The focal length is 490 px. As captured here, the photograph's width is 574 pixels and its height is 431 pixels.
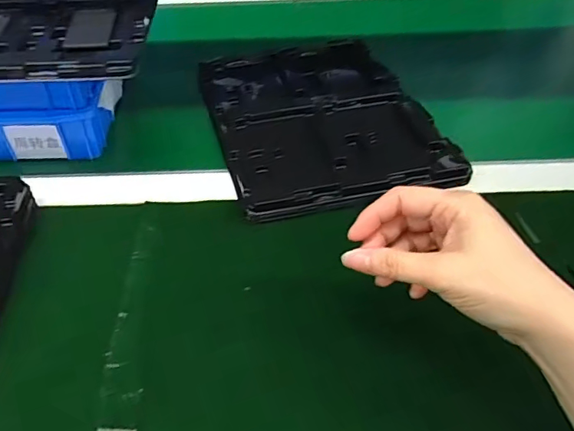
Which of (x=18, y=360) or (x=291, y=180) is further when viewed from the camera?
(x=291, y=180)

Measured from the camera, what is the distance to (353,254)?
317 mm

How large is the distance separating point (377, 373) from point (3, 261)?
0.971ft

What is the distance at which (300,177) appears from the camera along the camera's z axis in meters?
0.476

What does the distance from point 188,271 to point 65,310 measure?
0.329 feet

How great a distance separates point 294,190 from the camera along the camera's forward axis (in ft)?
1.512

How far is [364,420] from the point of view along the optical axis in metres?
0.361

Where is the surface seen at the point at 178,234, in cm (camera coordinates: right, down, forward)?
(-9.6, 1.6, 42.6)

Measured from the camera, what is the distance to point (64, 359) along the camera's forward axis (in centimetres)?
33.7

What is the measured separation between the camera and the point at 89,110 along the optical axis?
46.1cm

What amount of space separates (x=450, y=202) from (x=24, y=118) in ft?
1.294

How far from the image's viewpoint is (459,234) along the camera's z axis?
0.297 metres

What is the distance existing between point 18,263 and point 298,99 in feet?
1.123

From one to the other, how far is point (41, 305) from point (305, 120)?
32.6 centimetres

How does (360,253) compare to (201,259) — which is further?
(201,259)

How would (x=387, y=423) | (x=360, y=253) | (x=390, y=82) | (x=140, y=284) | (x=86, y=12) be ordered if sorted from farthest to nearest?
(x=390, y=82), (x=86, y=12), (x=140, y=284), (x=387, y=423), (x=360, y=253)

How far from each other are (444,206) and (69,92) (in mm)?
346

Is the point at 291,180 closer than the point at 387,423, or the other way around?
the point at 387,423

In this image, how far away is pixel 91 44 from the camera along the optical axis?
401mm

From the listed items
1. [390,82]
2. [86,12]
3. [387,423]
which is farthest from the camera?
[390,82]

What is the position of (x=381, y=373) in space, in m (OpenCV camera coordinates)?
(0.066, 0.113, 0.363)

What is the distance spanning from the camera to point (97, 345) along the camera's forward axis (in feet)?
1.149

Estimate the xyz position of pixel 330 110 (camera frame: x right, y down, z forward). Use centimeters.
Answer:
(4.6, -11.6, 54.5)
